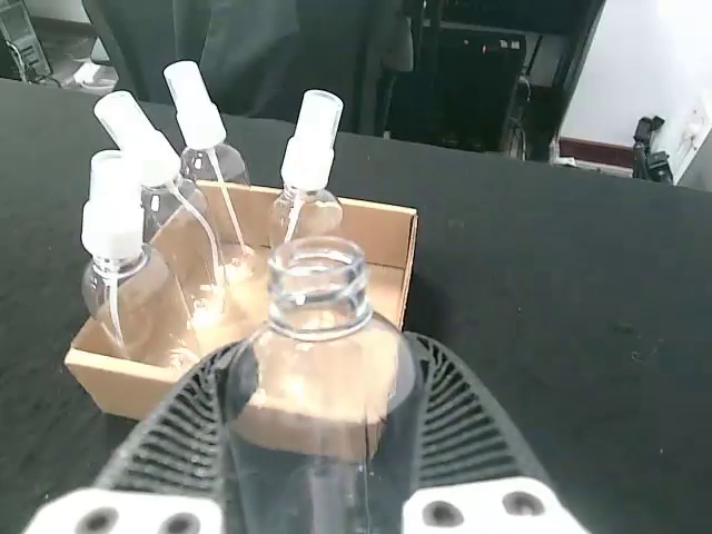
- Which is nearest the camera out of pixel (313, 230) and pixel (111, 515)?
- Pixel (111, 515)
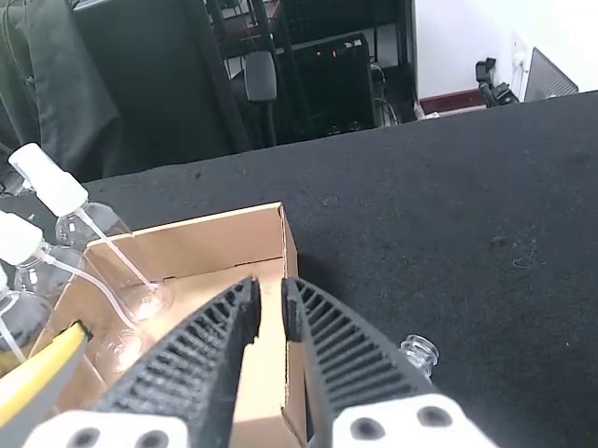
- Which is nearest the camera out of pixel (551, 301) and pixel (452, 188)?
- Pixel (551, 301)
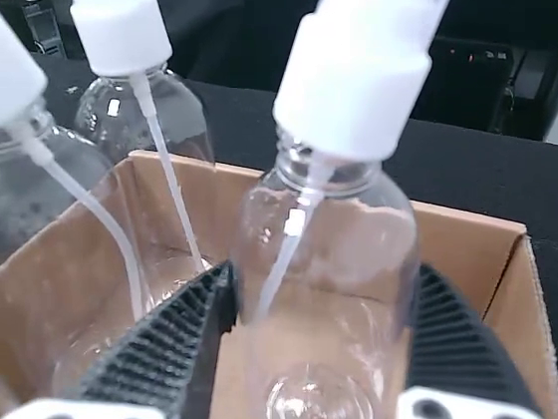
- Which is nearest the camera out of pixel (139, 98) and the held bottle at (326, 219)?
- The held bottle at (326, 219)
